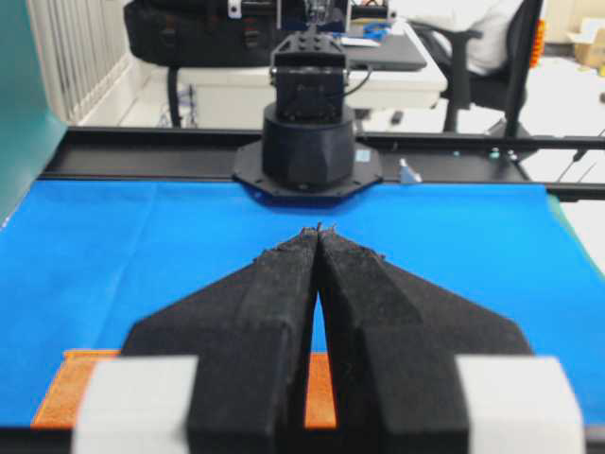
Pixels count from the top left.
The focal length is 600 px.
**the depth at the spot at pixel 595,35? (Unit: cm)**
385

**Say which is nearer to the lens: the spot at pixel 451,236 or the spot at pixel 546,191.**
spot at pixel 451,236

**What distance is there between the spot at pixel 546,191 and the spot at pixel 478,253? (Unit: cm)**
21

**In this picture, how far from the camera is the spot at pixel 158,288? (Unit: cm)**
64

**Let me check the distance from the spot at pixel 140,239 to the spot at pixel 595,35. (Unit: cm)**
398

**depth of the spot at pixel 140,239
(Unit: cm)**
72

**What's the camera's distance to the spot at pixel 21,197? (Unit: cm)**
81

**How much is the distance from the spot at pixel 451,236 to the spot at pixel 158,288? (Unit: cm)**
35

